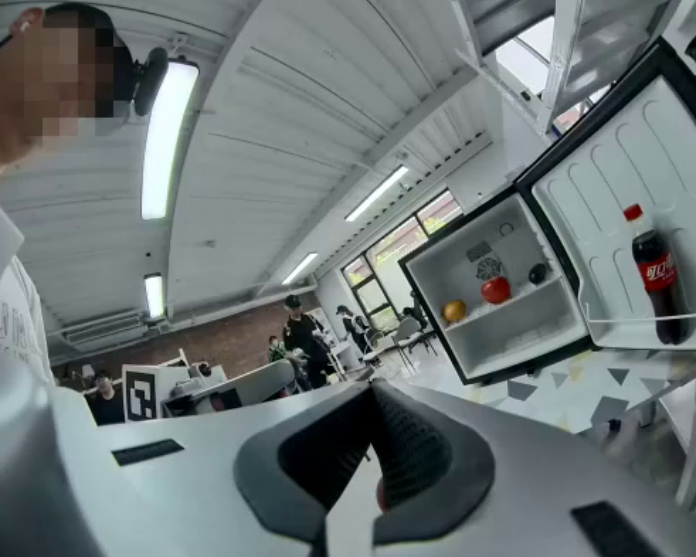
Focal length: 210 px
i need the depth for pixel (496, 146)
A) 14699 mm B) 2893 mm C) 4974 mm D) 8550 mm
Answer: B
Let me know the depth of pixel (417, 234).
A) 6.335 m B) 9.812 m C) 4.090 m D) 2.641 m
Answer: C
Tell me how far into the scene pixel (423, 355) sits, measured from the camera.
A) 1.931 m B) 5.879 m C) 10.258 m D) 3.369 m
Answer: D
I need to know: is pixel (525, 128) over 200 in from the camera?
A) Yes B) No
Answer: B
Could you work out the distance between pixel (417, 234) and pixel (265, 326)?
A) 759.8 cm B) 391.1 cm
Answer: B
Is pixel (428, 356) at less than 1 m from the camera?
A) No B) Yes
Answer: A
